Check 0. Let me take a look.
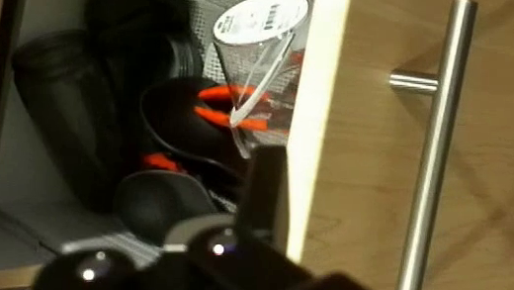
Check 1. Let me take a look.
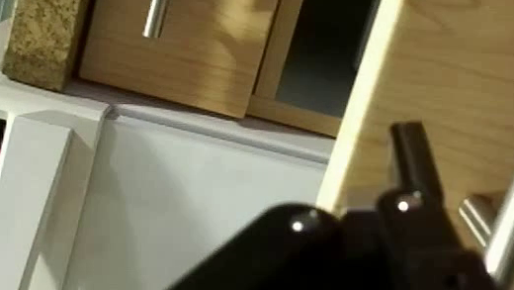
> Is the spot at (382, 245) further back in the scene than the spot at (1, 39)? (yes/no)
no
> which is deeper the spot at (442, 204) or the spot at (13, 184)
the spot at (13, 184)
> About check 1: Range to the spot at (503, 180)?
8.5 inches
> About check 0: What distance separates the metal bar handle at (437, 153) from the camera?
12.2 inches
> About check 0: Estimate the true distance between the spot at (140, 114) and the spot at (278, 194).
23.7 inches
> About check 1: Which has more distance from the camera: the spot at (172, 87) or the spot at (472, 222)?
the spot at (172, 87)
